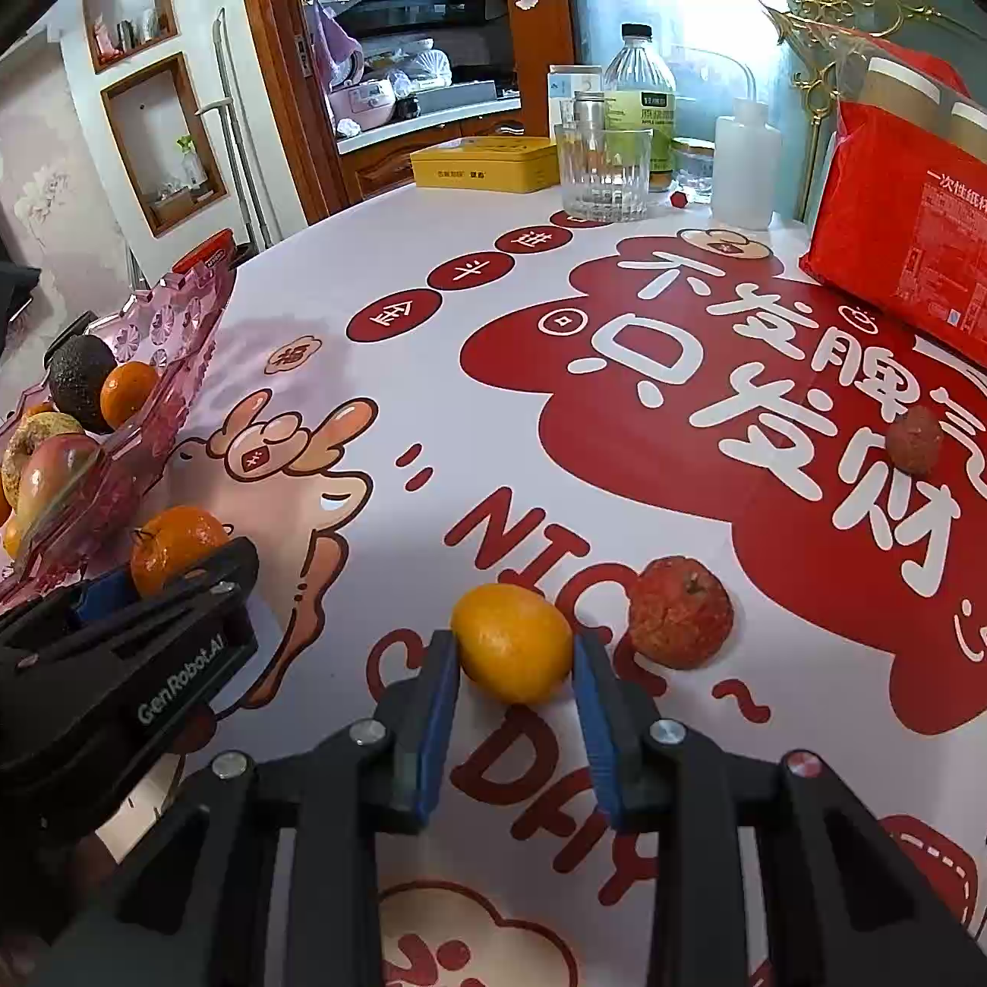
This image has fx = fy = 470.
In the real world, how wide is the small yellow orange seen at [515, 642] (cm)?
approximately 3.6 centimeters

